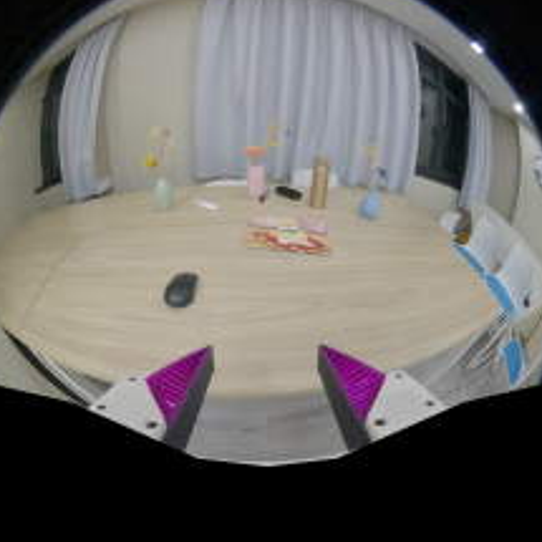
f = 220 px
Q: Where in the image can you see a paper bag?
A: Paper bag not visible.
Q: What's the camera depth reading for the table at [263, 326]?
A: 15.9 in.
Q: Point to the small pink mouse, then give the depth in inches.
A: Not in view.
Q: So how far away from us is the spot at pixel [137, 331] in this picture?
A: 14.1 in.
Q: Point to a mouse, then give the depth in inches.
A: [180, 291], 16.2 in
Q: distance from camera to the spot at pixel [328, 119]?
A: 46.3 in.
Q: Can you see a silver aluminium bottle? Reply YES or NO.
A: NO.
